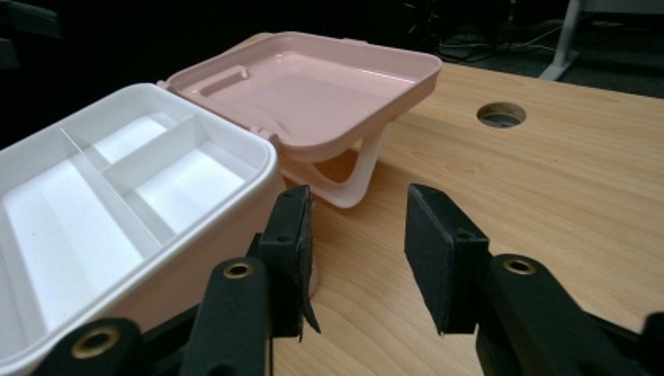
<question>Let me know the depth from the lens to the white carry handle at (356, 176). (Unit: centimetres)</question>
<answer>27.5</answer>
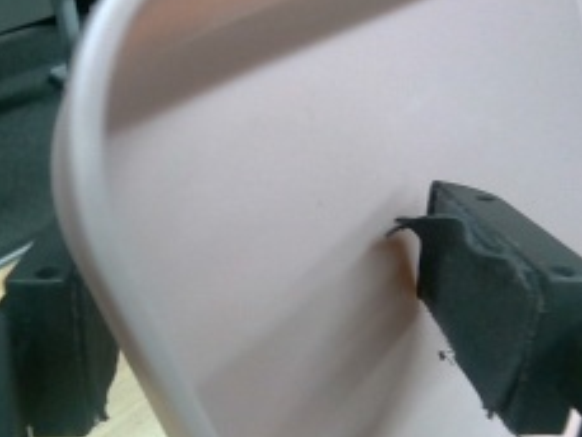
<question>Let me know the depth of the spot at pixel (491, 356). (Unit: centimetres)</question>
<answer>9.5</answer>
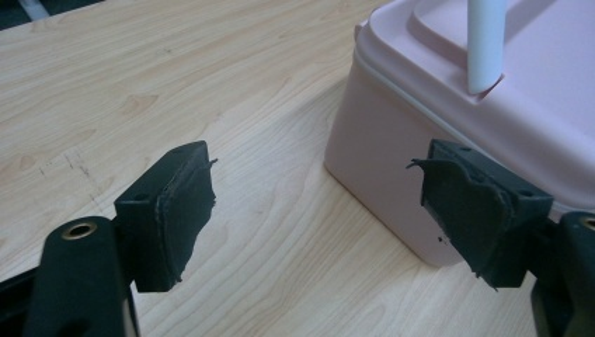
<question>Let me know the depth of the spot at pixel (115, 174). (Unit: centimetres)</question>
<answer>26.5</answer>
